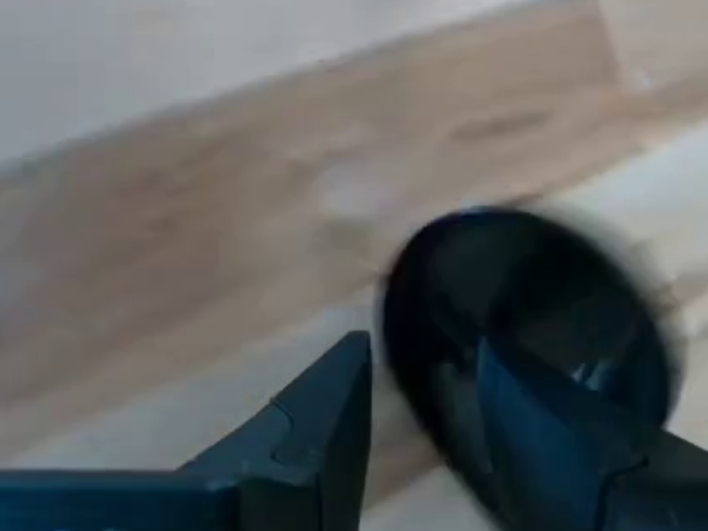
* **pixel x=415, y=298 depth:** 11.4 centimetres
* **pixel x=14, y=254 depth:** 9.0 centimetres
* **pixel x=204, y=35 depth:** 9.7 centimetres
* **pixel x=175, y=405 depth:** 9.9 centimetres
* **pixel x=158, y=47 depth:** 9.5 centimetres
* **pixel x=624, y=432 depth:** 6.5 centimetres
